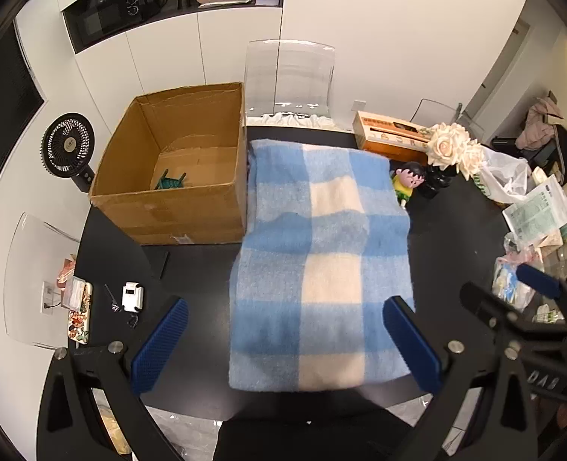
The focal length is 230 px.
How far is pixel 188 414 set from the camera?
0.338 m

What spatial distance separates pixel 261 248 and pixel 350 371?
0.312m

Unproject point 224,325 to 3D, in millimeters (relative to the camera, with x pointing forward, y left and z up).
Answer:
(430, 120, -192)

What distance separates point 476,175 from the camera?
60.6 centimetres

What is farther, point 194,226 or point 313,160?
point 313,160

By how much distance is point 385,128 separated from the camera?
0.622m

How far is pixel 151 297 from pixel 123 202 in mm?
238

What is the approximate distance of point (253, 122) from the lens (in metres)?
1.057

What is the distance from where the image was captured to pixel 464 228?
22.79 inches

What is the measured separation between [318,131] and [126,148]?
553 mm

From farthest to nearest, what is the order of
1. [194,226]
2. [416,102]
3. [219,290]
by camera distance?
[416,102], [219,290], [194,226]

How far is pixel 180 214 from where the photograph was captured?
364 millimetres

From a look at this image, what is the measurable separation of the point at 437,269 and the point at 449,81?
145.2cm

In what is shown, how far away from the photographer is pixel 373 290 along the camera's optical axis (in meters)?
0.462

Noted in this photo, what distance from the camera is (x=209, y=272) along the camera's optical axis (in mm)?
477

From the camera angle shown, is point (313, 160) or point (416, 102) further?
point (416, 102)

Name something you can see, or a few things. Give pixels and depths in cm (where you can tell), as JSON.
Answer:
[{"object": "open cardboard box", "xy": [176, 207], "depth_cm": 34.0}, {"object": "blue-and-cream checked blanket", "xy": [326, 260], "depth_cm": 48.3}, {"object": "clear chair", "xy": [288, 79]}]

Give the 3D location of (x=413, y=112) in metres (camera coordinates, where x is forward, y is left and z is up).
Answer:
(1.354, -0.962, 0.873)
